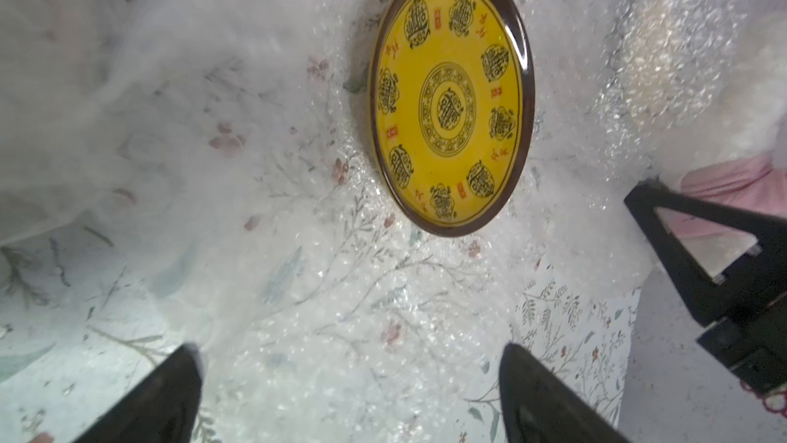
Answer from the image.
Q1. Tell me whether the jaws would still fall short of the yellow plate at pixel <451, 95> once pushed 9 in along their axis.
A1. Nope.

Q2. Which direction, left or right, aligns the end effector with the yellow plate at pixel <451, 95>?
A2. Right for the yellow plate at pixel <451, 95>.

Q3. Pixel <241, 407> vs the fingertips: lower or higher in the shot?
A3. Pixel <241, 407> is lower in the shot.

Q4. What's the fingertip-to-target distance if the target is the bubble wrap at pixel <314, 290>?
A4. Around 7.4 cm to the bubble wrap at pixel <314, 290>.

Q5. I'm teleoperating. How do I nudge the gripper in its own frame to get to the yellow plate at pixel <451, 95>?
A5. Measured from the fingertips in the gripper frame, the yellow plate at pixel <451, 95> lies 6.0 cm right, 3.6 cm up and 14.1 cm forward.

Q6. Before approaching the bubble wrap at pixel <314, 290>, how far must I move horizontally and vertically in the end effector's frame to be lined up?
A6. In the tool frame, pointing the fingers straight at the bubble wrap at pixel <314, 290> calls for a shift of 2.0 cm left and 3.6 cm down.

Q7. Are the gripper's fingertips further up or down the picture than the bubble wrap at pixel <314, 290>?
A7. In the picture, the gripper's fingertips appear further down.

